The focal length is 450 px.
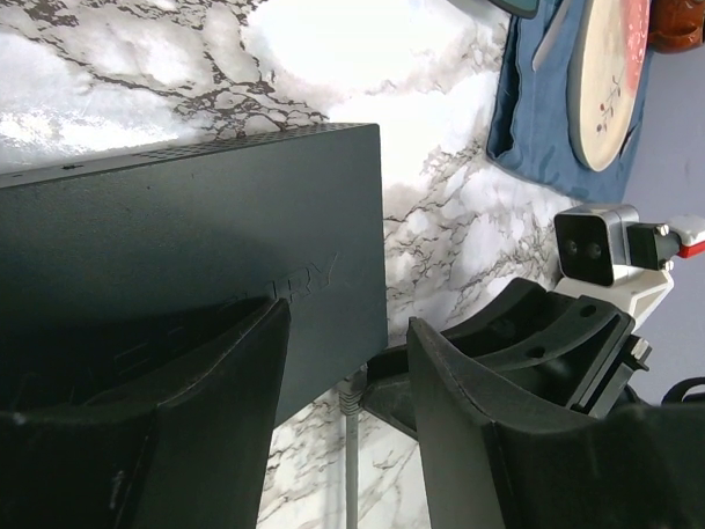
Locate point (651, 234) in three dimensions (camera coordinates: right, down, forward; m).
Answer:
(0.152, -0.015, 0.228)

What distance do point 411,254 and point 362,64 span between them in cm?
10.4

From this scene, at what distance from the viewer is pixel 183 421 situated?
0.076m

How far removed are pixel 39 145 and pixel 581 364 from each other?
0.219m

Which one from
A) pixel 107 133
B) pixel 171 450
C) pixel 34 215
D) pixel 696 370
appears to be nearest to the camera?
pixel 171 450

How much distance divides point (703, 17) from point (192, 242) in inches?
24.66

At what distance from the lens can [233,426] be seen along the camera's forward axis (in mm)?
105

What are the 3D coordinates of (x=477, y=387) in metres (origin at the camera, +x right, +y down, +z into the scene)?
(0.024, 0.023, 0.086)

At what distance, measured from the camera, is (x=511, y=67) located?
0.293 m

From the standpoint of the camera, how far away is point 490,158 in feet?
0.993

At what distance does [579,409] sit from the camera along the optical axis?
7.91 inches

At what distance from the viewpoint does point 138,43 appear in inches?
4.97

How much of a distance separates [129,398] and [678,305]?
2.288 feet

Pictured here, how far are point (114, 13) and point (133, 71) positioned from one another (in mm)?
14

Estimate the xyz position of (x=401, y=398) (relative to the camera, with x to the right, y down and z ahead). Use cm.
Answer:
(2.1, 5.9, 19.7)

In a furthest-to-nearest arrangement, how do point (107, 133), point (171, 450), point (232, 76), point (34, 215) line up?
1. point (232, 76)
2. point (107, 133)
3. point (34, 215)
4. point (171, 450)

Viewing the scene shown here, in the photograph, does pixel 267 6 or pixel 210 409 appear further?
pixel 267 6

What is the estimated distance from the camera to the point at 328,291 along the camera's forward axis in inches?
6.67

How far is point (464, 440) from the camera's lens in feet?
0.232

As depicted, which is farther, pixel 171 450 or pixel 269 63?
pixel 269 63

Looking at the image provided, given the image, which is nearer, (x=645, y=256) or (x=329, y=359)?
(x=329, y=359)

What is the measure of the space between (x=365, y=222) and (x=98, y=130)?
94mm

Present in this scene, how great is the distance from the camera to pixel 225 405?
99 millimetres
